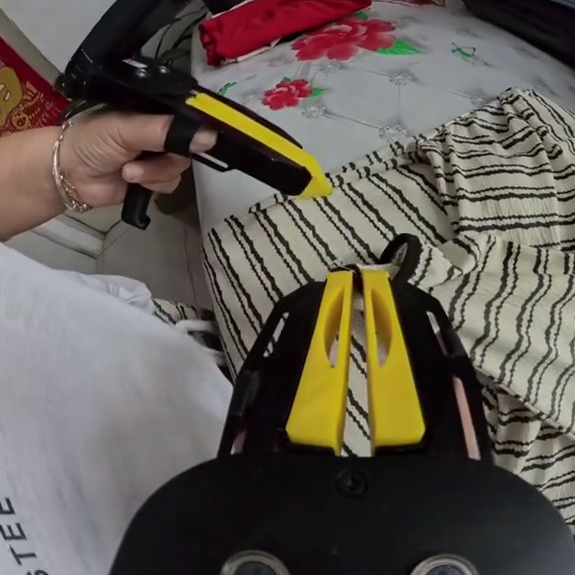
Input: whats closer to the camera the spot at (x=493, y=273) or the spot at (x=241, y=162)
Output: spot at (x=241, y=162)
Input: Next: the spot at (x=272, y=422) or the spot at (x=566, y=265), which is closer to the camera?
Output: spot at (x=272, y=422)
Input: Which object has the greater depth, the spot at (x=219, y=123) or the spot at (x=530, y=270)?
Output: spot at (x=530, y=270)
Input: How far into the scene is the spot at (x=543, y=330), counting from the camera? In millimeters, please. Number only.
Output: 145
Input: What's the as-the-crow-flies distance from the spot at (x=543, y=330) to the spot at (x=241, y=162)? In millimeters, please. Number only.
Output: 260
